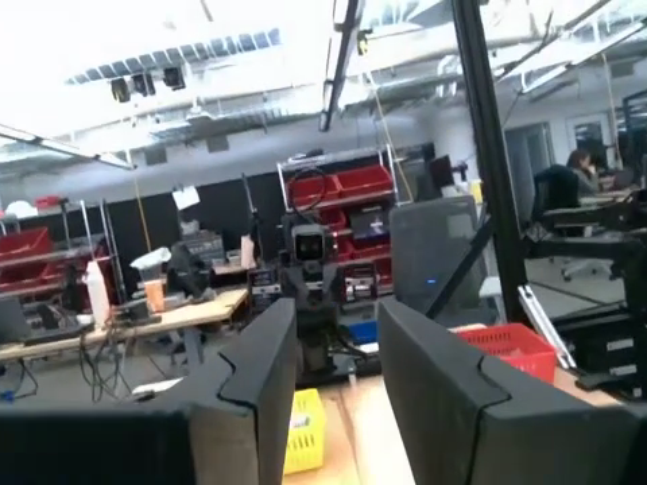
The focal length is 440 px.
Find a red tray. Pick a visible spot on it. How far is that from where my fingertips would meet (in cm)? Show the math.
Where the fingertips would meet: at (339, 322), depth ≈ 11.0 cm
Red tray: at (365, 181), depth ≈ 449.0 cm
Forward = object depth − fingertip depth = 449.0 − 11.0 = 438.0 cm
Right of the fingertips ≈ 68.0 cm
Down from the fingertips ≈ -68.9 cm
Distance = √(forward² + right² + down²) = √(438.0² + 68.0² + (-68.9)²) = 448.6 cm
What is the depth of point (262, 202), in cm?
449.5
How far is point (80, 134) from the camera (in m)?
4.485
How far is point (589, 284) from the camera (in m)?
3.905
